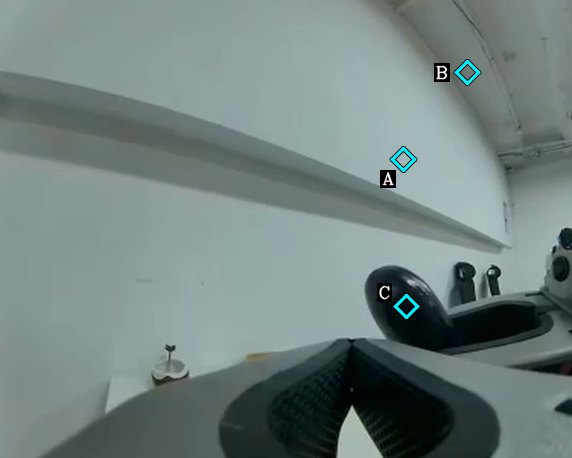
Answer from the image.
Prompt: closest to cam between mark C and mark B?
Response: Mark C.

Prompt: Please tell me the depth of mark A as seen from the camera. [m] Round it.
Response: Approx. 1.1 m.

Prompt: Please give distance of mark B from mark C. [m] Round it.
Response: Approx. 3.0 m.

